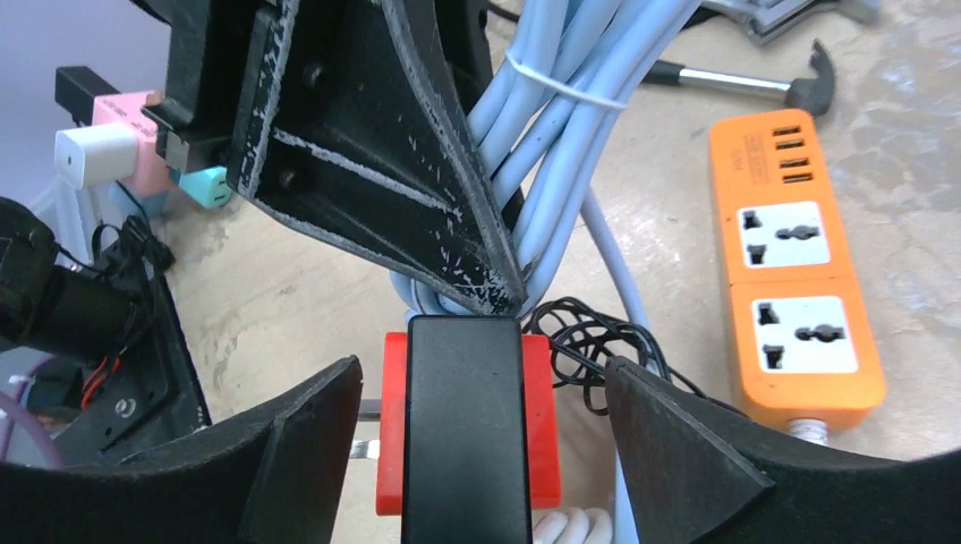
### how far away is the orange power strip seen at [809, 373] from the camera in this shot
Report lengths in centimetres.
Estimated at 19.6cm.

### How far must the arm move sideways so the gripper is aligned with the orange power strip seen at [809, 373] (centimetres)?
I'd say 13.1cm right.

